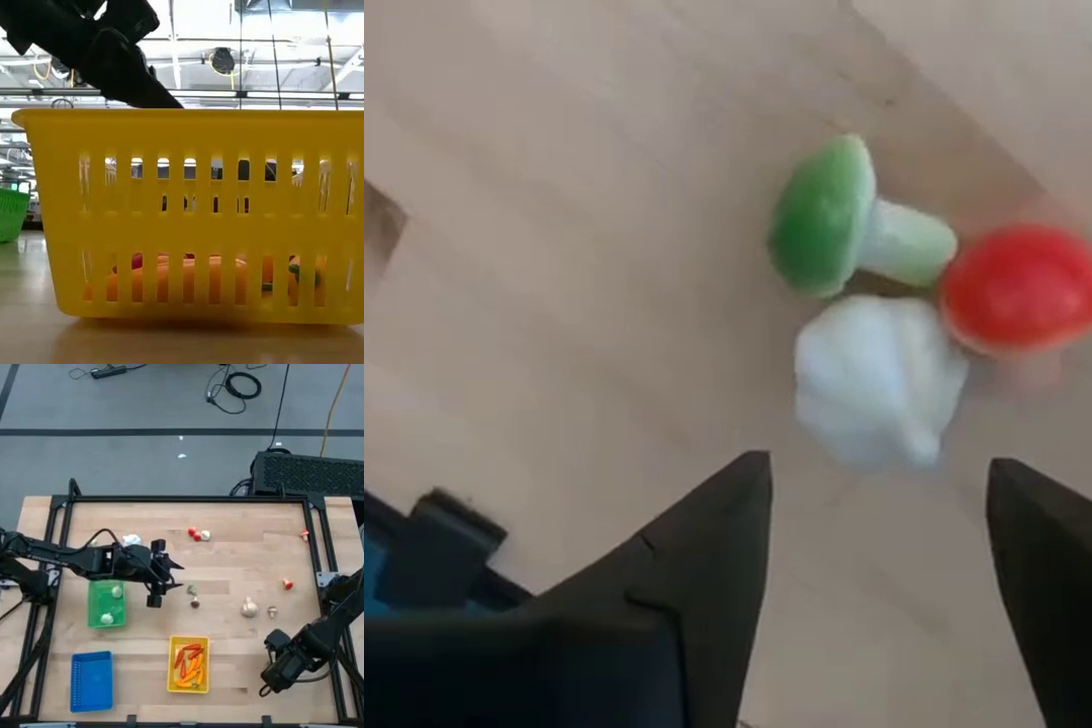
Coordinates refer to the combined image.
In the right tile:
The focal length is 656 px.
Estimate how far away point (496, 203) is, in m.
0.142
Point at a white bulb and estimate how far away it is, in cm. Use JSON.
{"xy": [874, 379], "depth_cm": 11.9}
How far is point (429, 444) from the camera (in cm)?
17.8
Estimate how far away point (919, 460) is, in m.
0.124
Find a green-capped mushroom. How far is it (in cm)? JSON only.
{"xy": [852, 223], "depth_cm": 11.3}
